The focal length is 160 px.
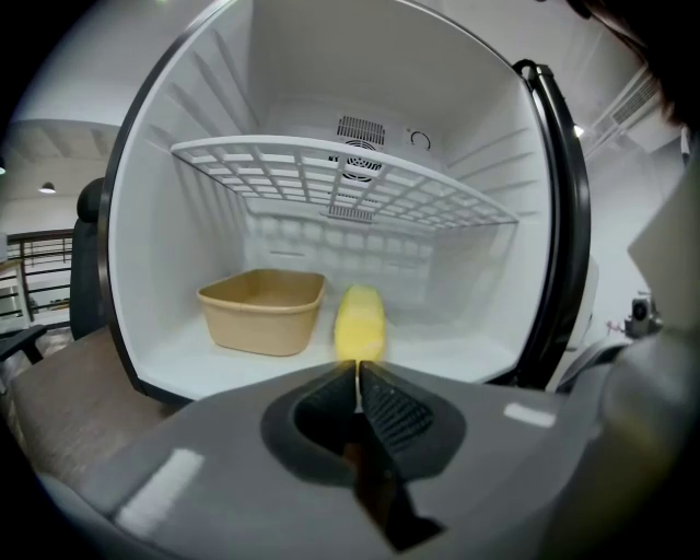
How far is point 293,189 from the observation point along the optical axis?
7.26 inches

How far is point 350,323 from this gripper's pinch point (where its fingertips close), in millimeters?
36

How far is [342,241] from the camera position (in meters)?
0.282

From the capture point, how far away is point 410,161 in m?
0.273

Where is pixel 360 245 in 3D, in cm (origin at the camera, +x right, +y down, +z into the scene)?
(1.2, -6.0, 28.9)

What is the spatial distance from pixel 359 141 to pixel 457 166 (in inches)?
7.42

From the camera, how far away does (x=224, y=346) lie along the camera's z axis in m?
0.119

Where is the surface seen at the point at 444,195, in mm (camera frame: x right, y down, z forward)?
(92, -85, 144)

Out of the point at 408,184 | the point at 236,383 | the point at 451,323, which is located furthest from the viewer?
the point at 451,323

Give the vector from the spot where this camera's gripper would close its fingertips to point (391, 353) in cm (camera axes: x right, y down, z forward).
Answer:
(3.1, 2.4, 4.9)

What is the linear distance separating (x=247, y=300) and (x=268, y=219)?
0.447ft

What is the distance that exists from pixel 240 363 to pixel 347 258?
22.2 centimetres

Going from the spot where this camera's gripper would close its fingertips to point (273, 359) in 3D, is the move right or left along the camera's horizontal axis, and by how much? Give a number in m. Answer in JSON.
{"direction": "left", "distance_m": 0.076}

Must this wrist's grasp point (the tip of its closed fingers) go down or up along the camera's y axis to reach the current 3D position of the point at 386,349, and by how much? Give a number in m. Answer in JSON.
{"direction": "down", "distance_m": 0.021}

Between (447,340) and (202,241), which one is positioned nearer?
(202,241)

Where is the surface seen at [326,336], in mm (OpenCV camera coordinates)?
(-30, 64, 177)

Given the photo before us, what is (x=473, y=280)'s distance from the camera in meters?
0.217

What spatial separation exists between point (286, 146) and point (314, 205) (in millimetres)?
176

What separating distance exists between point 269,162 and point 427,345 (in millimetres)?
248

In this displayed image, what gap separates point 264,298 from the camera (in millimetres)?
240

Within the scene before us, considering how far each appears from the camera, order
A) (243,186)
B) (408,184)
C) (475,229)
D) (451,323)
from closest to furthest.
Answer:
1. (408,184)
2. (243,186)
3. (475,229)
4. (451,323)

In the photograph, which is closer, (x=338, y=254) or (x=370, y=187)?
(x=370, y=187)

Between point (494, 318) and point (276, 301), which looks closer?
point (494, 318)

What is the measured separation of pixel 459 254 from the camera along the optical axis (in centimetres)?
24.6

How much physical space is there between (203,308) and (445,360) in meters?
0.236

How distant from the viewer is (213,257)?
0.540ft

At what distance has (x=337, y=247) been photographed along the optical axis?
28.2 cm
